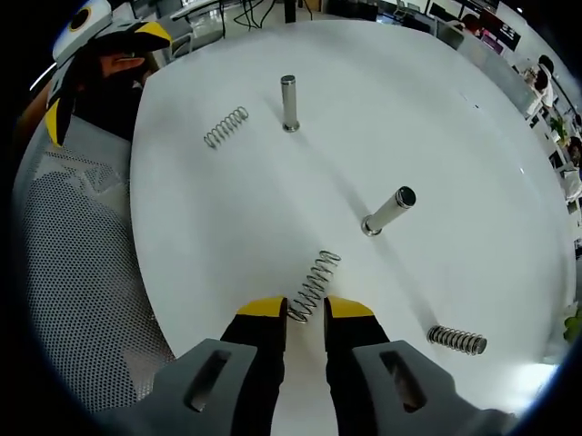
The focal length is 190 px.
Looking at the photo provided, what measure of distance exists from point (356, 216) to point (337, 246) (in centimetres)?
2.8

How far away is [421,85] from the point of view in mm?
221

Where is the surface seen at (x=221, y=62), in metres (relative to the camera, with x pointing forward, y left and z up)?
(0.252, 0.143, 0.284)

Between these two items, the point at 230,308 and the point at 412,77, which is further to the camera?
the point at 412,77

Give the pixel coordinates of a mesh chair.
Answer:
[72, 226]

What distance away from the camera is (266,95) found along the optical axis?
0.199 m

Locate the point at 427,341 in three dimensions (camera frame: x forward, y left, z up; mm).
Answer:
(106, -106, -104)

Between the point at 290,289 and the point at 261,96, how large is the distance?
0.692 ft

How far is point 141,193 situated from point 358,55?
1.306 ft

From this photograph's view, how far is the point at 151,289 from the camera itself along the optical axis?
12.7cm

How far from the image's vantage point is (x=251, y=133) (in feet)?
0.579

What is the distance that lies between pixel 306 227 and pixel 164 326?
15.3 centimetres

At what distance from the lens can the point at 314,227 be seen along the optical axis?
0.466ft

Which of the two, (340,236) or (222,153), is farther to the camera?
(222,153)

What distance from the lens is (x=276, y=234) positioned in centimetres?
14.1

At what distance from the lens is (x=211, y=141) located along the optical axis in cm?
17.5

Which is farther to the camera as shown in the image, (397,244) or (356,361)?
(397,244)

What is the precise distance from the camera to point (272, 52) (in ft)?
0.831
